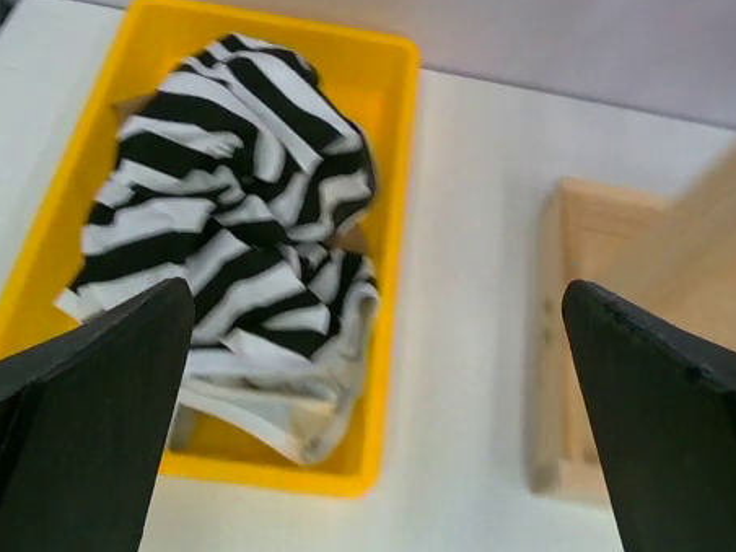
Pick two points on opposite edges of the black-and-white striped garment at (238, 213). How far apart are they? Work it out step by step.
Real size ≈ 18.3 cm
Edge pixels: (114, 168), (368, 260)
Size in pixels = sqrt((368 - 114)^2 + (260 - 168)^2) = 270 px
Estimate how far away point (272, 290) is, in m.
0.381
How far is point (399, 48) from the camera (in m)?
0.543
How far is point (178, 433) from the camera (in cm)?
41.0
